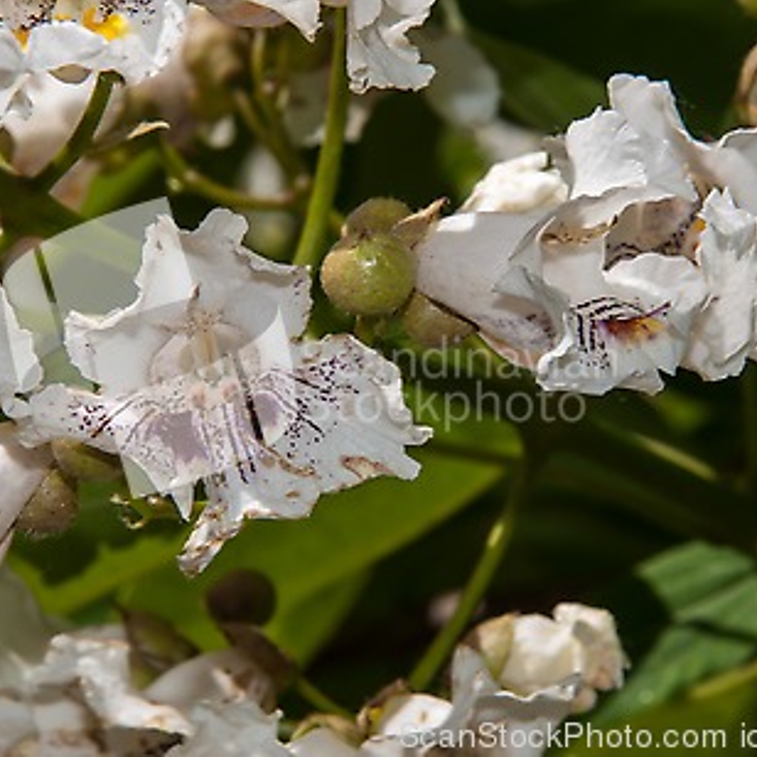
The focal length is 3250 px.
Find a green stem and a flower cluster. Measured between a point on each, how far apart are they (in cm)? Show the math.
Green stem: at (328, 153), depth ≈ 36.4 cm
Flower cluster: at (645, 249), depth ≈ 35.5 cm
Offset in the image plane ≈ 3.6 cm
Depth offset = 36.4 - 35.5 = 0.9 cm
Total distance = sqrt(offset in the image plane^2 + depth offset^2) = sqrt(3.6^2 + 0.9^2) = 3.7 cm
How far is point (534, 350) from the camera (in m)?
0.342
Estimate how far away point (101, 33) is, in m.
0.336
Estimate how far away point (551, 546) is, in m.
0.506
